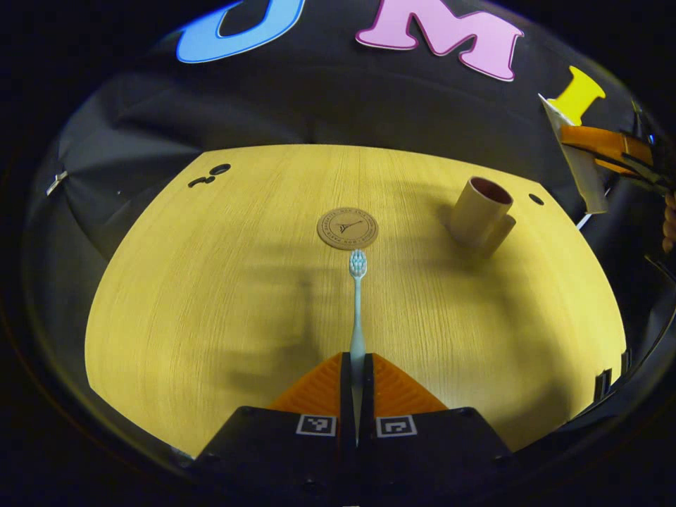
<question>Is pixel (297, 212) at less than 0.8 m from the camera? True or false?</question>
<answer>true</answer>
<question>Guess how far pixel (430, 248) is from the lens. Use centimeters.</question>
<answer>around 30.9 cm</answer>
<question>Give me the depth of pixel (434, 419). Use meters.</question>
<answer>around 0.057 m</answer>
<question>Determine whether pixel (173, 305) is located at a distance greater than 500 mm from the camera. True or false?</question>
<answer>false</answer>
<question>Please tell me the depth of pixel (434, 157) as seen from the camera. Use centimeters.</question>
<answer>around 52.6 cm</answer>
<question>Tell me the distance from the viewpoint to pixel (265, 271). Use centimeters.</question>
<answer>around 27.5 cm</answer>
